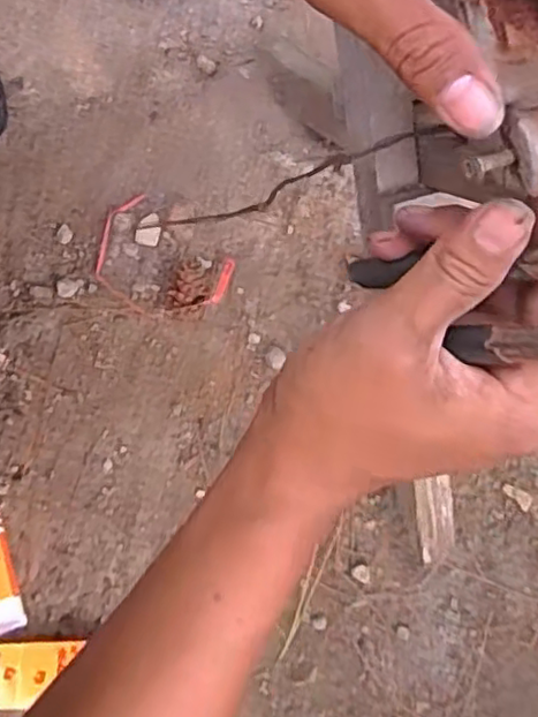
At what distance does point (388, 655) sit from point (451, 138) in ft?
1.270

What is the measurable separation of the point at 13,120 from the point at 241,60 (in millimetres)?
239

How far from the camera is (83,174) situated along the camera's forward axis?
2.151ft

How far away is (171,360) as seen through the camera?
628mm

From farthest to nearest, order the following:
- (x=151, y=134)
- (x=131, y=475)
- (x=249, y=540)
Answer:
1. (x=151, y=134)
2. (x=131, y=475)
3. (x=249, y=540)

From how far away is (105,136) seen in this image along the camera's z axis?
66.3 cm

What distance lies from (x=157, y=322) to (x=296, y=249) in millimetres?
145

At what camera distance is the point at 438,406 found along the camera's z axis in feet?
0.787

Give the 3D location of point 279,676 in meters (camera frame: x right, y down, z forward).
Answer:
(0.004, 0.219, 0.588)

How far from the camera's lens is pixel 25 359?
615mm

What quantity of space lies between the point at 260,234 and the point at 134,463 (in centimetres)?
22.6

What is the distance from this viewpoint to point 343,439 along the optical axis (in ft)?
0.826

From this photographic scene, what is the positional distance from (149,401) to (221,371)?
0.216ft

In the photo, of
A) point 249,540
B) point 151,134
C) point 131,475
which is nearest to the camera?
point 249,540

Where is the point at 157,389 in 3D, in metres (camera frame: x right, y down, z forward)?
(-0.097, 0.020, 0.621)

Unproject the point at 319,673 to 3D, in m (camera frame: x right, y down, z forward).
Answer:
(0.033, 0.217, 0.590)

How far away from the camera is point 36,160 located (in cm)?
65.1

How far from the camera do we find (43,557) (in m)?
0.587

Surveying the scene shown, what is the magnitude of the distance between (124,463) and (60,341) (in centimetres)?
11.6

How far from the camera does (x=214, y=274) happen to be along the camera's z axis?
0.639m

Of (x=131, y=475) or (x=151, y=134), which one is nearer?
(x=131, y=475)

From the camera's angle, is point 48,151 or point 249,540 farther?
point 48,151

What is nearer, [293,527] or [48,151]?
[293,527]
